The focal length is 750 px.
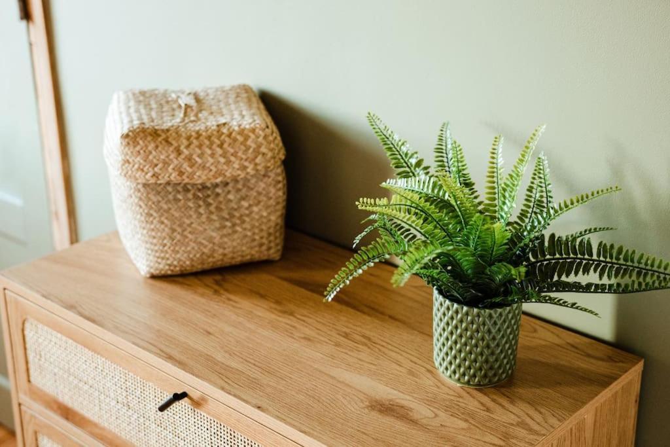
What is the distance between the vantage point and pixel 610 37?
1.03m

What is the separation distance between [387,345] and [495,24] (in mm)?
514

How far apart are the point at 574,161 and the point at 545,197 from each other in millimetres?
109

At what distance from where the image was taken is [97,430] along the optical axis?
132cm

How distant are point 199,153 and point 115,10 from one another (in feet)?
1.99

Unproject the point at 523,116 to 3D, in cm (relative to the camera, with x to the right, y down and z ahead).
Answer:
(29, -16, 115)

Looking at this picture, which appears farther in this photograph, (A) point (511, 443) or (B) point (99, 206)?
(B) point (99, 206)

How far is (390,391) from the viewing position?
1041 millimetres

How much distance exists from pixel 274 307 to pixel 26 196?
1097 millimetres

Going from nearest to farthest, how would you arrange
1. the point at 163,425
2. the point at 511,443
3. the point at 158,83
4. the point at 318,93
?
1. the point at 511,443
2. the point at 163,425
3. the point at 318,93
4. the point at 158,83

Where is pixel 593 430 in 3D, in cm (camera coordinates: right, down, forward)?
(36, 29, 106)

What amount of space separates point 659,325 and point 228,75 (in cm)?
93

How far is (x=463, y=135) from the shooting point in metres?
1.22

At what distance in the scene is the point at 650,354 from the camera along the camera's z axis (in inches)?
44.6

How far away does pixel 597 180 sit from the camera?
1.10 metres

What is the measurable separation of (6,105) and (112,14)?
50cm

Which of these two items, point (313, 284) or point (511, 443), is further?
point (313, 284)

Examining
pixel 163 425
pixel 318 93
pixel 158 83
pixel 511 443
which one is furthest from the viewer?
pixel 158 83

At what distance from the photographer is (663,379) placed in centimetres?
113

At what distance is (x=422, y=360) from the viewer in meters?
1.11

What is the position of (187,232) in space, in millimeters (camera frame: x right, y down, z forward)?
(-261, 16, 1328)

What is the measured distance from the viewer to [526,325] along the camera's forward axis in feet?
3.96

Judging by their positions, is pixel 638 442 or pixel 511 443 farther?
pixel 638 442
